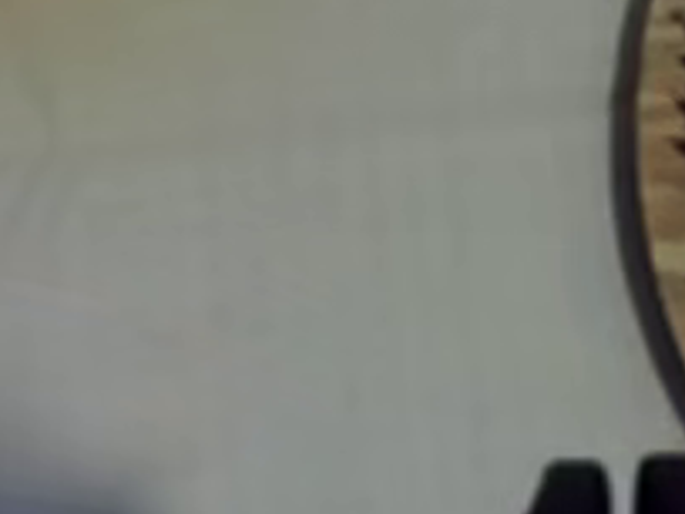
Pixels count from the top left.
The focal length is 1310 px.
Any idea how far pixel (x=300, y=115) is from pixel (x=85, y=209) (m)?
0.067 m
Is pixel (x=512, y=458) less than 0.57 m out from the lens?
Yes
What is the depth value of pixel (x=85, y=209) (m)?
0.360 m
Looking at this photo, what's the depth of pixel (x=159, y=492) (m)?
0.344 m
